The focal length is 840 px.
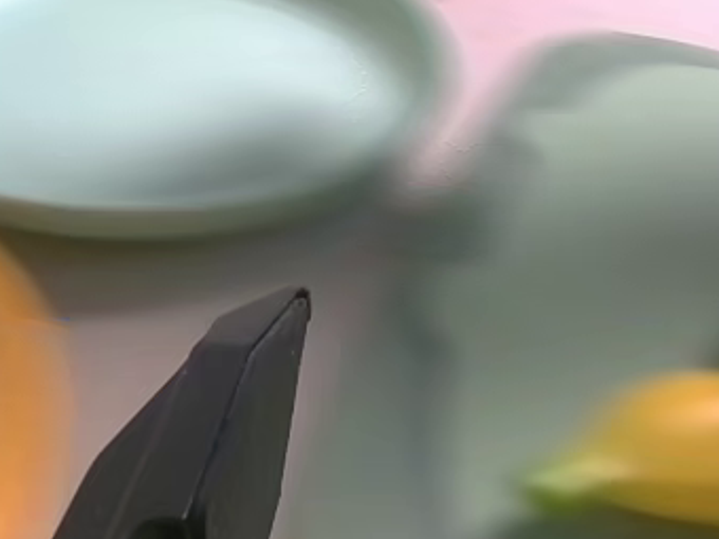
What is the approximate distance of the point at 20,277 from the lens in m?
0.233

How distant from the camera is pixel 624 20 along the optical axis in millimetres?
383

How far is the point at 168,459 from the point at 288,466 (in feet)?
0.358

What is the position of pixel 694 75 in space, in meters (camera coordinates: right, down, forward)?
(0.146, -0.085, 0.349)

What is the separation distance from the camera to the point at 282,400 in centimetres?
11.6

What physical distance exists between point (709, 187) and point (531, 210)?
0.071 metres

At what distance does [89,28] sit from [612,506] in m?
0.252

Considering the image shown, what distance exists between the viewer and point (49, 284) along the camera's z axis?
0.232m

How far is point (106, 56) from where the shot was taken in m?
0.313

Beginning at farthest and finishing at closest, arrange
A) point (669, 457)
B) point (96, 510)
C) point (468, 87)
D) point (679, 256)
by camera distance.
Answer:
point (468, 87) → point (679, 256) → point (669, 457) → point (96, 510)

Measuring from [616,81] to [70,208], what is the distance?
22.4 centimetres

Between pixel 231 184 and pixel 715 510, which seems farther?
pixel 231 184

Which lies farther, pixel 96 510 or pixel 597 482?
pixel 597 482

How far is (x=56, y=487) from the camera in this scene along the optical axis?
18.7 centimetres

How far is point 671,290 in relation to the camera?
0.243 metres

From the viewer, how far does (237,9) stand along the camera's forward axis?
1.135ft

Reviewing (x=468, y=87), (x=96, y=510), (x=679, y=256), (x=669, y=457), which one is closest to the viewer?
(x=96, y=510)

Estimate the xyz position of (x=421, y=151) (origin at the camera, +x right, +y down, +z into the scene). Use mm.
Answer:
(22, -41, 291)

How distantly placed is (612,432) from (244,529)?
0.102m

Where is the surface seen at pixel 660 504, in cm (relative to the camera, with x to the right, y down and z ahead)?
(6.5, 5.1, 17.2)

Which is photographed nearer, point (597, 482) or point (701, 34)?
point (597, 482)

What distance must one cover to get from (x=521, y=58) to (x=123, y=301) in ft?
0.653

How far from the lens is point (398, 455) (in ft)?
0.642
